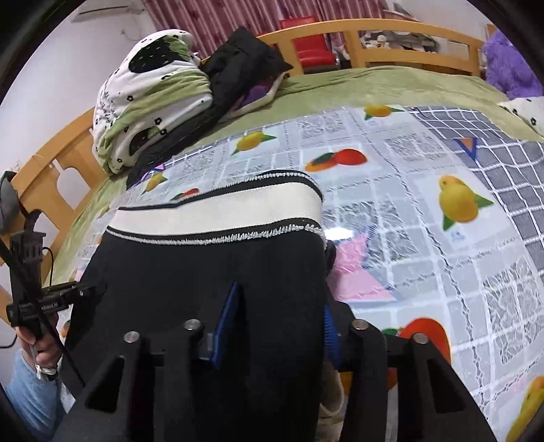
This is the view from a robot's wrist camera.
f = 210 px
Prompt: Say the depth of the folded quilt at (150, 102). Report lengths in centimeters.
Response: Roughly 43.4 cm from the viewpoint.

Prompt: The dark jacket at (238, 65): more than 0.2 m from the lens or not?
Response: yes

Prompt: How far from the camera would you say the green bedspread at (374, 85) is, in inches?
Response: 18.2 in.

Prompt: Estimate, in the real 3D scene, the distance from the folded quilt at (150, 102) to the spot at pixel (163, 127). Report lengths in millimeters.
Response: The distance is about 92 mm.

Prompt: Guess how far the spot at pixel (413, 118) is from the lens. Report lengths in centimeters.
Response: Looks like 26.7 cm.

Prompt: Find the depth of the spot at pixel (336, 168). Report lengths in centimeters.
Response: 24.7 cm, roughly.

